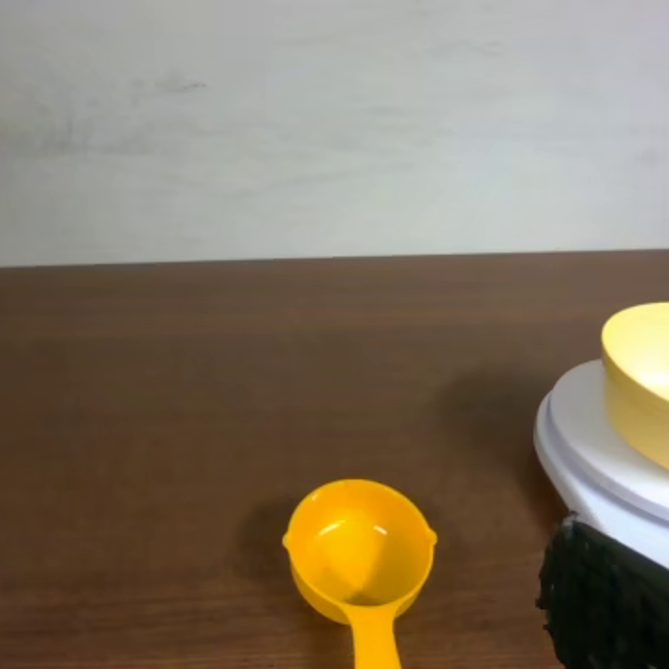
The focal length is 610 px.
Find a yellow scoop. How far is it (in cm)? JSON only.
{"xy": [361, 537], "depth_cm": 29.0}
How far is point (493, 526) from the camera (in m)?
0.314
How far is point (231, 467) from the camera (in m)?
0.355
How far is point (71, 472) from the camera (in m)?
0.353
